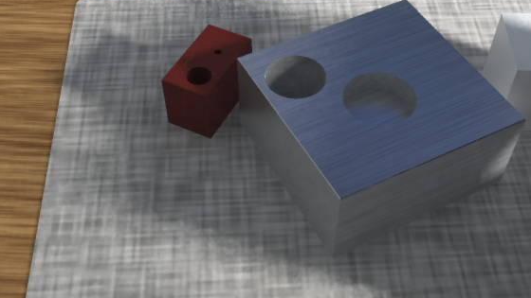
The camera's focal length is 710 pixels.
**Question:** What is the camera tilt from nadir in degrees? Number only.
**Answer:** 41

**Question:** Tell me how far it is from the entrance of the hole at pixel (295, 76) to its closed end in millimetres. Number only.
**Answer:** 33

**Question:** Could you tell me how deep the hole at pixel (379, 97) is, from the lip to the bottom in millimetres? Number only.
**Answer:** 15

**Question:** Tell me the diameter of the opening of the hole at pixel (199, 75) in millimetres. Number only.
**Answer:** 17

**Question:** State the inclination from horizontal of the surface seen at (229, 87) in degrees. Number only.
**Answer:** 90

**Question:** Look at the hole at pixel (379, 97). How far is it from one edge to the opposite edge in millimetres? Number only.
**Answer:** 45

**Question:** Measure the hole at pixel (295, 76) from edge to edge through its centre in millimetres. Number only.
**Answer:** 39

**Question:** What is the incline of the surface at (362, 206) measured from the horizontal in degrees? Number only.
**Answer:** 90

